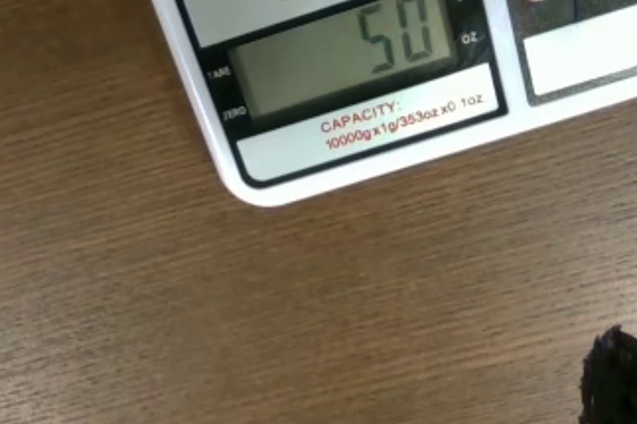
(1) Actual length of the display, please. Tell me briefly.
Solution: Roughly 5.1 centimeters at its longest.
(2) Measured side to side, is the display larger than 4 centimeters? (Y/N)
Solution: N
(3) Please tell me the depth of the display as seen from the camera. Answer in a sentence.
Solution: The depth is 15.3 centimeters.
